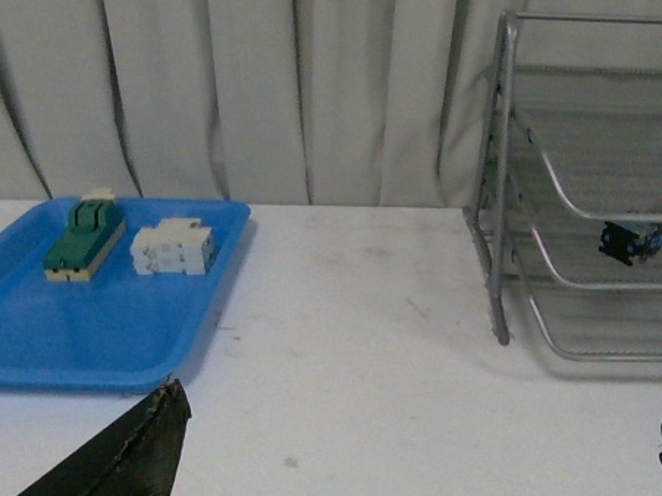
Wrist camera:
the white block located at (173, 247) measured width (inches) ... 3.4
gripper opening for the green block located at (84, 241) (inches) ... 2.3
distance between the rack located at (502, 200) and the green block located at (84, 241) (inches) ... 17.4
